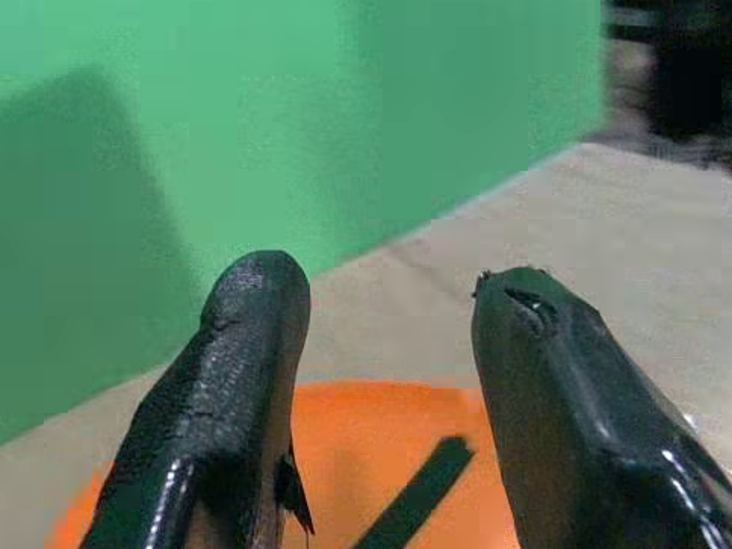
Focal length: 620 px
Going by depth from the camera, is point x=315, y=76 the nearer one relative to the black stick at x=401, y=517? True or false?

false

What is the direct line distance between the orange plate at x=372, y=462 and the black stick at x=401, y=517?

Best guess: 3.3cm.

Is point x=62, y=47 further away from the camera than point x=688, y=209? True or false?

false

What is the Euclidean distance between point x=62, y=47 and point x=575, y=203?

Estimated: 36.1cm.

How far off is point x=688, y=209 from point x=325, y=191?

That's roughly 25.4cm.

